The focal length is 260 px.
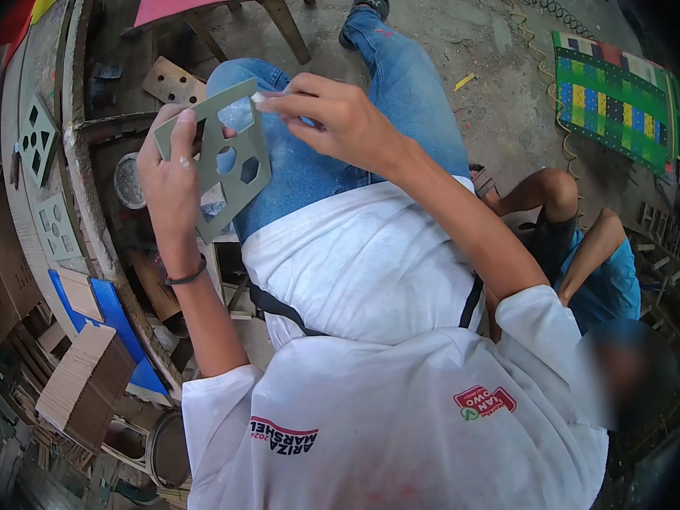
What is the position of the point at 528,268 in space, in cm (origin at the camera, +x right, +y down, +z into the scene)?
(20.7, 1.3, 23.1)

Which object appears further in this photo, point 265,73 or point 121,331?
point 121,331

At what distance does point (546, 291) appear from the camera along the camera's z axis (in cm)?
21.7

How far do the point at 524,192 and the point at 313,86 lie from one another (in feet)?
2.39

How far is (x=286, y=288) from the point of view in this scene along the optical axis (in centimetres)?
31.6

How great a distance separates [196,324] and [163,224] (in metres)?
0.12

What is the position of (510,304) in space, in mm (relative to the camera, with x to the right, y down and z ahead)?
(191, 53, 243)

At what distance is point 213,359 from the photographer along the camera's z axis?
0.26m

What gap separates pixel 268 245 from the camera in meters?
0.31

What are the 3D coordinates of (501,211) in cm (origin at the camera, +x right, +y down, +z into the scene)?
(57.3, -15.5, 79.0)

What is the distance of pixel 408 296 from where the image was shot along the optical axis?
0.946 feet

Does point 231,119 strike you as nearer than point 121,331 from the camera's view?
Yes

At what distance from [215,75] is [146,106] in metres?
0.32

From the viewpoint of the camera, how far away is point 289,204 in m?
0.31

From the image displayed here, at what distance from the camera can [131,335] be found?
373 millimetres

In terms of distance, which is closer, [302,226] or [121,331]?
[302,226]

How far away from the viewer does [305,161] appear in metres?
0.31

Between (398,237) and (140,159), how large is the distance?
269 millimetres

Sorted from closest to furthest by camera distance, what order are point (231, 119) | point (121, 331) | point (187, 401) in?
point (187, 401)
point (231, 119)
point (121, 331)

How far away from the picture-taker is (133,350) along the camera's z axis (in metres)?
0.40

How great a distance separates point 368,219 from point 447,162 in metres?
0.14

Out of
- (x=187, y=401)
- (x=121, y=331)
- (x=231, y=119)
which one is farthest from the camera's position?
(x=121, y=331)

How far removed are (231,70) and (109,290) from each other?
0.41 metres
